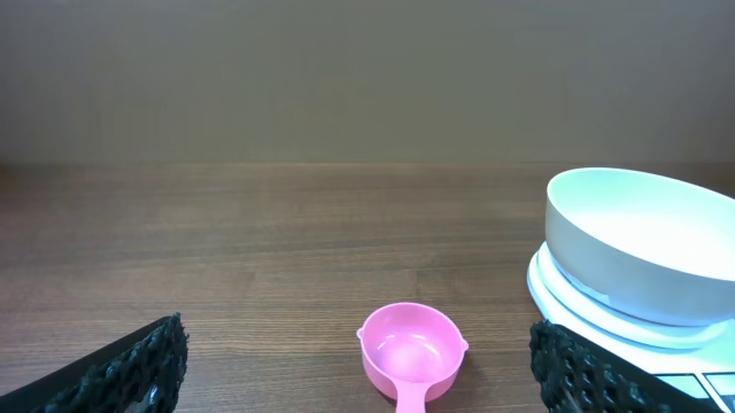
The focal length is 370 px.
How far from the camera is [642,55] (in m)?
0.565

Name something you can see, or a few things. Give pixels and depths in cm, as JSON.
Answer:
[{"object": "pink scoop", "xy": [411, 356], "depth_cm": 28.4}, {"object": "white scale", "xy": [619, 321], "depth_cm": 27.7}, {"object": "white bowl", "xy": [637, 240], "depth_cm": 35.9}]

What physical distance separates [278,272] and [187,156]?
1.098ft

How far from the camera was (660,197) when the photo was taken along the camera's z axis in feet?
1.142

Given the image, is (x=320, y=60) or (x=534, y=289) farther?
(x=320, y=60)

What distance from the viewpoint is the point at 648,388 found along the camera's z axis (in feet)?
0.206

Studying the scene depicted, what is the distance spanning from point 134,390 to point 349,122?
0.538 metres

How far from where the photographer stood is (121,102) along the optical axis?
546mm

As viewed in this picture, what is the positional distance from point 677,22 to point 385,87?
0.439m

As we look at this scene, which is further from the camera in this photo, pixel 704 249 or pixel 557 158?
pixel 557 158

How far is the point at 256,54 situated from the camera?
52.7cm

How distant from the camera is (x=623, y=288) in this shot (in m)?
0.259

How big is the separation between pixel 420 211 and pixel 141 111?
1.444 ft

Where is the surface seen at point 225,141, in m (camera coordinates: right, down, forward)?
(-0.226, -0.104, 0.587)

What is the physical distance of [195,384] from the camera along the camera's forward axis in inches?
10.27

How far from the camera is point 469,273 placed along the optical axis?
0.377m

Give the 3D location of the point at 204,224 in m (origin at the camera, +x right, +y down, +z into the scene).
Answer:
(-0.193, 0.020, 0.438)

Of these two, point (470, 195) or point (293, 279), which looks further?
point (470, 195)
